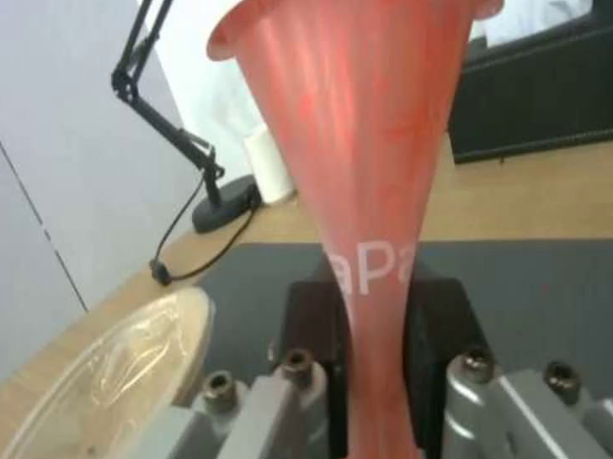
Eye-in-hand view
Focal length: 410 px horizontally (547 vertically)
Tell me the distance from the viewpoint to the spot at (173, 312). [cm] Approximately 37.2 cm.
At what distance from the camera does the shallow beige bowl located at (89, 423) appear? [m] It's roughly 0.340 m from the lens.
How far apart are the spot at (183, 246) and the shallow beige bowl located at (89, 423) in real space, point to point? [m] About 0.445 m apart.
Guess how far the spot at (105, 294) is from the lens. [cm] About 114.5 cm.
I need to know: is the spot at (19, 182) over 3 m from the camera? Nope.
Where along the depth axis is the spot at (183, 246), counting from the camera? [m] It's roughly 0.771 m from the lens.
